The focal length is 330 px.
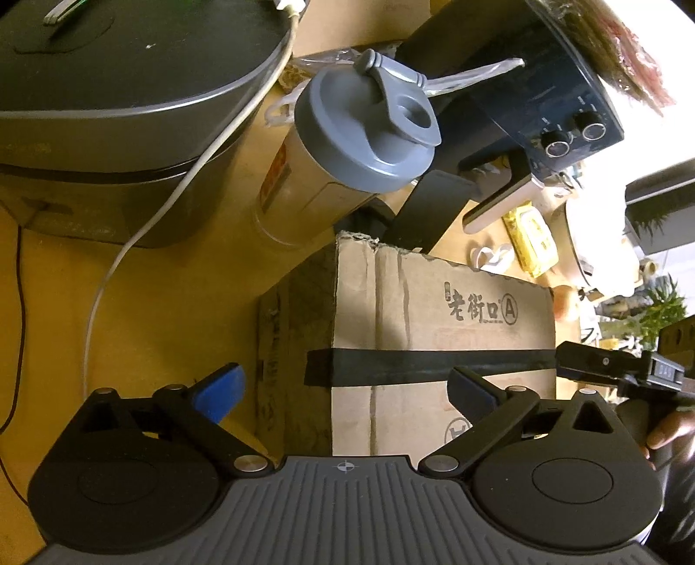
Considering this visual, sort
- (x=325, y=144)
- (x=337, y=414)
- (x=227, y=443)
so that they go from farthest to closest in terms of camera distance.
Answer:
(x=325, y=144)
(x=337, y=414)
(x=227, y=443)

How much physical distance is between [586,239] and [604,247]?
41 mm

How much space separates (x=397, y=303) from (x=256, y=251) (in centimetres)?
18.0

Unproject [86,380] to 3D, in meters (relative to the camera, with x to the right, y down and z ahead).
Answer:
(-0.219, 0.073, 0.202)

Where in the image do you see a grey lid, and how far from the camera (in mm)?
[360,135], 155 mm

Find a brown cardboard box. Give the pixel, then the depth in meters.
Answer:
(438,313), 0.180 meters

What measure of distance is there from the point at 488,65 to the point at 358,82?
18.3 centimetres

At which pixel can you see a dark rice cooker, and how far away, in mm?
[112, 122], 85 mm

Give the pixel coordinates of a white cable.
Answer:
[168, 204]

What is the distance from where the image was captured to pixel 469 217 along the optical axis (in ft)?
1.296

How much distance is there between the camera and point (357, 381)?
146mm

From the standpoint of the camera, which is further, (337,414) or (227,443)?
(337,414)

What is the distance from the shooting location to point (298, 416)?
6.55 inches

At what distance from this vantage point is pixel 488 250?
0.460m

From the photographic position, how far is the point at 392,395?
154 millimetres

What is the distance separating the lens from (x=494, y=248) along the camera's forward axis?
494 mm

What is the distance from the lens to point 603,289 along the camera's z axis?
504 mm

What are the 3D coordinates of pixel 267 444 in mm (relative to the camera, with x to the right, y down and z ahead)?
(-59, 115, 223)

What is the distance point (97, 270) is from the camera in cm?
22.2

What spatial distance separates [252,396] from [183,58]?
260mm

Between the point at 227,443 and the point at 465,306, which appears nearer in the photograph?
the point at 227,443
